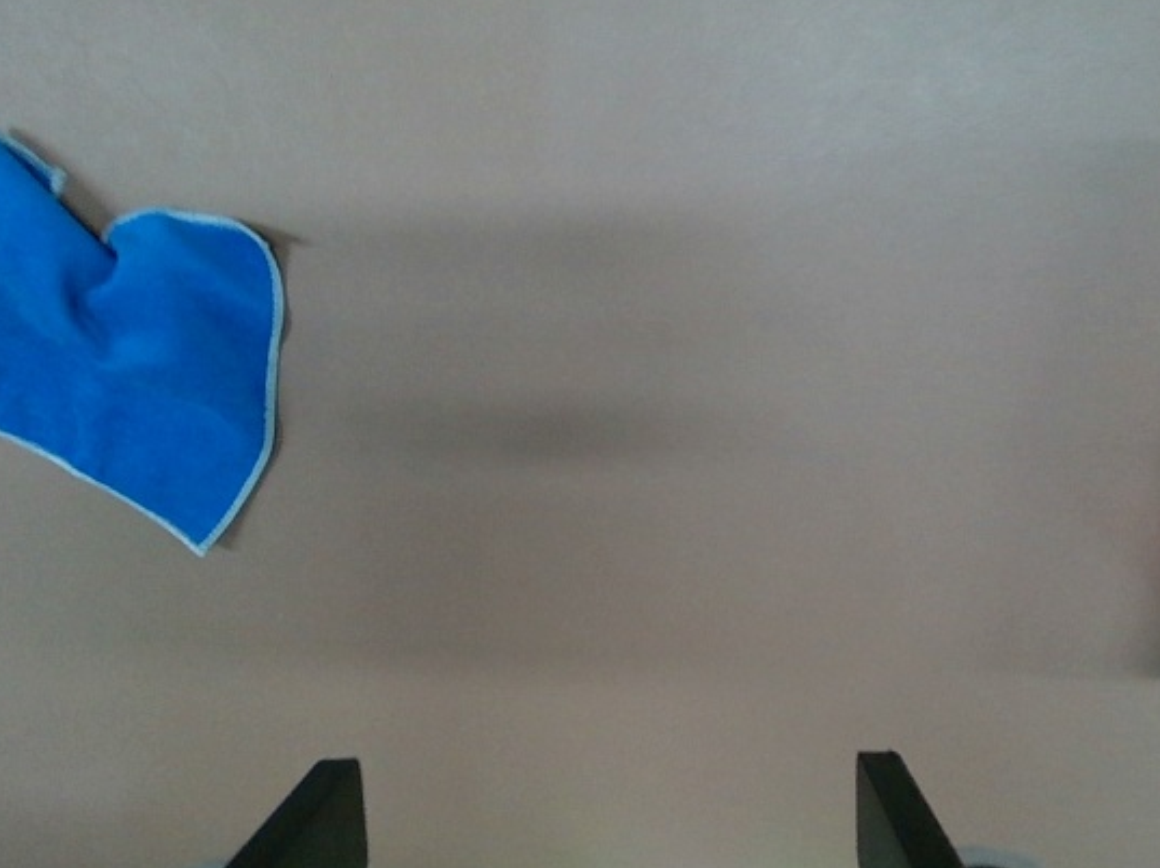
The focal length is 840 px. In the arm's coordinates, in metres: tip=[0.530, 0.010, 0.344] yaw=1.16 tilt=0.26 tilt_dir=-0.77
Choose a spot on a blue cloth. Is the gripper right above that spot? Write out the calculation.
Blue cloth: pixel (115, 361)
Spot straight below the gripper: (701, 351)
Offset right in the picture ≈ -0.331 m
Offset up in the picture ≈ 0.003 m
Picture right, in the arm's axes = (cos(yaw), sin(yaw)) = (cos(1.16), sin(1.16)) = (0.399, 0.917)
Picture up, in the arm's axes = (-sin(yaw), cos(yaw)) = (-0.917, 0.399)
Move = offset right · picture right + offset up · picture up = -0.331 · (0.399, 0.917) + 0.003 · (-0.917, 0.399) = (-0.135, -0.302) m
Goal = tip + move = (0.530, 0.010) + (-0.135, -0.302) = (0.395, -0.292) m
Distance to move = √((-0.135)² + (-0.302)²) = 0.331 m
Lined up (within 0.02 m)? 0.331 ≥ 0.02, so no
